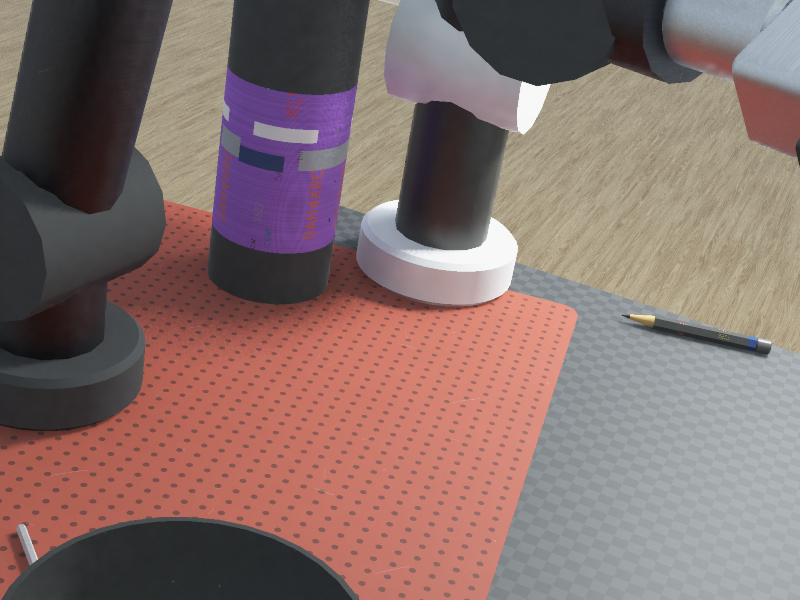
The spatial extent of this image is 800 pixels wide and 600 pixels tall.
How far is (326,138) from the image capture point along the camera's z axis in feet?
2.833

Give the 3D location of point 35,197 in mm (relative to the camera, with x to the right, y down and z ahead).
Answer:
(-189, -53, 676)

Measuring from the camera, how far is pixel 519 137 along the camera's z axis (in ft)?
13.510

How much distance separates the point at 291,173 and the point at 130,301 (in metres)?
0.140

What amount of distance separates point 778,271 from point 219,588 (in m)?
3.115

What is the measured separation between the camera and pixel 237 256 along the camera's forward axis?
2.947 feet

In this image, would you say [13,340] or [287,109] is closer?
[13,340]

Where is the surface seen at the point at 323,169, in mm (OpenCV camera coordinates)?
(-51, -88, 875)

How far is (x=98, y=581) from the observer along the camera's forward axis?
578mm

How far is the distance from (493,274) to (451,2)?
199mm

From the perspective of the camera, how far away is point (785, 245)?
12.053ft

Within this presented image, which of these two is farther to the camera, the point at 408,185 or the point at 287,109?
the point at 408,185

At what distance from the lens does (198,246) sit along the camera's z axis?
97.1 centimetres

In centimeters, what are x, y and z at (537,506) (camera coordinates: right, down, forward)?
(7.9, 11.9, 75.0)

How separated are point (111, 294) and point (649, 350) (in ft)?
1.255

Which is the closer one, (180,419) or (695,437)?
(180,419)

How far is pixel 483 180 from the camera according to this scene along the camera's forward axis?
0.933 m

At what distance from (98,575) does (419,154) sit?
1.457 ft

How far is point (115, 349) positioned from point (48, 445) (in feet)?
0.226

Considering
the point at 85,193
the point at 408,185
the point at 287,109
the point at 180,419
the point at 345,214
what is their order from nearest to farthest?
the point at 85,193, the point at 180,419, the point at 287,109, the point at 408,185, the point at 345,214

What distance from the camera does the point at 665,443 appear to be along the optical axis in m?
0.832

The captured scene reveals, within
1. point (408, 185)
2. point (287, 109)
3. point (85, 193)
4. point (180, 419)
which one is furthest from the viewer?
point (408, 185)

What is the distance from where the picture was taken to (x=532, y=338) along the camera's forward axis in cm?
92.6
